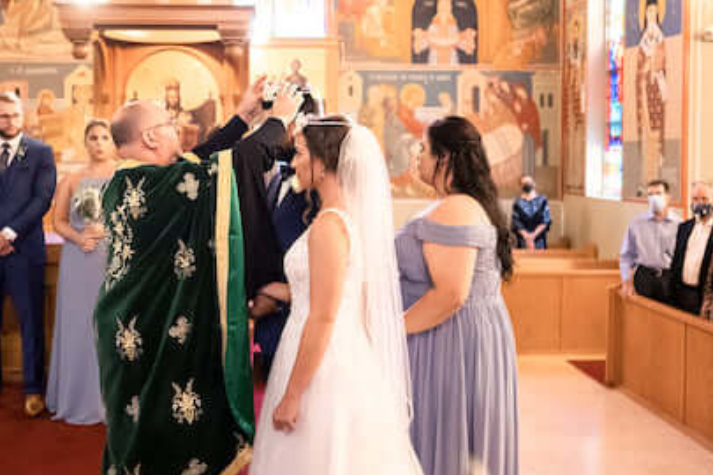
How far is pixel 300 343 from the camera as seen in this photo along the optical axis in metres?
2.80

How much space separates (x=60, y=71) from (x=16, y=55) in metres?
0.74

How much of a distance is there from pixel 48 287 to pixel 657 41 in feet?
26.5

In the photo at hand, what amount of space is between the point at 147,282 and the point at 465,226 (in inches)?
45.4

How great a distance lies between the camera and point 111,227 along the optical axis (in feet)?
10.8

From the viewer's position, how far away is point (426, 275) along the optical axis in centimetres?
351

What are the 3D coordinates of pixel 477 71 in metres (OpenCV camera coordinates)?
(1.97, -2.72, 15.11)

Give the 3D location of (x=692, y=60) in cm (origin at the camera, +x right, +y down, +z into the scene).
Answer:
(377, -199, 1054)

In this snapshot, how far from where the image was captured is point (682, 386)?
6593 millimetres

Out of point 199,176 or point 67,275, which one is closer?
point 199,176

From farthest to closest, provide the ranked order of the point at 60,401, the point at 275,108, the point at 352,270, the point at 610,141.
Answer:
the point at 610,141 → the point at 60,401 → the point at 275,108 → the point at 352,270

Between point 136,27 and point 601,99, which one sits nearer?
point 136,27

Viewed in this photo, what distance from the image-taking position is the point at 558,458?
5.75m

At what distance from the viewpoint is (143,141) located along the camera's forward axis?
10.7ft

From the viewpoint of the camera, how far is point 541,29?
15171mm

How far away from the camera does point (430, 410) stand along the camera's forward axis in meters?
3.44

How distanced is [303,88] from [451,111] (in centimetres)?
1170

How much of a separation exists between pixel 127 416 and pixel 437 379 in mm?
1147

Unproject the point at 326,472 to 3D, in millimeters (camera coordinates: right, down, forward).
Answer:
(-89, 692, 2697)

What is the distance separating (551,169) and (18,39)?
8887 millimetres

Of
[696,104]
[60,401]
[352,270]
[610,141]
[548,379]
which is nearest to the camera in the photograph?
[352,270]

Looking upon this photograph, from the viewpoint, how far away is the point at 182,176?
324 centimetres

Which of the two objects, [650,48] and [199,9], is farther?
[650,48]
